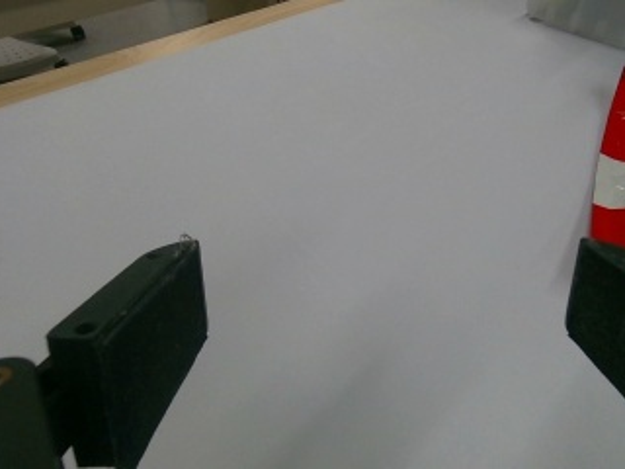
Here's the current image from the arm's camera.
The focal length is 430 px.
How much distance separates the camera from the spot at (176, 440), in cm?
Depth: 15.6 centimeters.
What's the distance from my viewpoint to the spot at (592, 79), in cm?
33.3 centimeters, roughly.
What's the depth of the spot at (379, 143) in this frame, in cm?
Estimated at 27.8 centimeters.
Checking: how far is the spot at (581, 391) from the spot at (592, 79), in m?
My estimate is 0.287 meters.
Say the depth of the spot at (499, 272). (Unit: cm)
Estimated at 20.1 centimeters.
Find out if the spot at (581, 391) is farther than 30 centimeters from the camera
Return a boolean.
false
